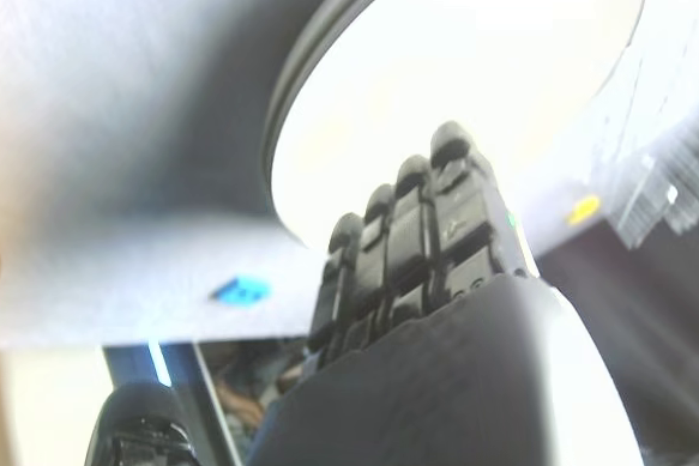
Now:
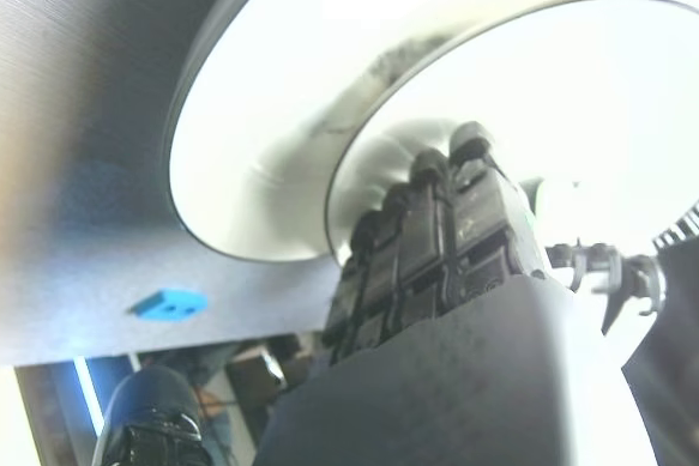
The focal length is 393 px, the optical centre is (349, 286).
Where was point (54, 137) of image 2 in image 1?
[182, 149]
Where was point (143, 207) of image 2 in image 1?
[230, 202]
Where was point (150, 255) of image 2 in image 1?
[231, 244]
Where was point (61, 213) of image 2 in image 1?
[178, 206]
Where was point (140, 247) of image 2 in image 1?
[225, 236]
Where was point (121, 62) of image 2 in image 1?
[227, 96]
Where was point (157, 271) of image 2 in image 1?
[235, 258]
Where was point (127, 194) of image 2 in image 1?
[221, 191]
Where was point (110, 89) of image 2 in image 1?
[219, 114]
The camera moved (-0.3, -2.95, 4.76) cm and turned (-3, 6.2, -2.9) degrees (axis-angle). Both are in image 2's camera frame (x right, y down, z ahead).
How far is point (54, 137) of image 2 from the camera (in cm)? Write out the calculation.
Same point in image 1: (182, 149)
Lens distortion: small
Corrected for the turn = (182, 149) rotated by (3, -6.2, 2.9) degrees = (133, 107)
Shift in x = 133 − 54 = 79 px
Pixels from centre = 133 − 349 = -216 px
Depth = (focal length × move right − pixels from centre × move ahead) / shift = (393 × (-0.3) − (-216) × 4.76) / 79 = (-117.9 − (-1028.16)) / 79 = 910.26 / 79 = 11.5 cm
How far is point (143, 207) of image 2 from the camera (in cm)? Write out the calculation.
Same point in image 1: (230, 202)
Lens distortion: small
Corrected for the turn = (230, 202) rotated by (3, -6.2, 2.9) degrees = (185, 169)
Shift in x = 185 − 143 = 42 px
Pixels from centre = 185 − 349 = -164 px
Depth = (focal length × move right − pixels from centre × move ahead) / shift = (393 × (-0.3) − (-164) × 4.76) / 42 = (-117.9 − (-780.64)) / 42 = 662.74 / 42 = 15.8 cm
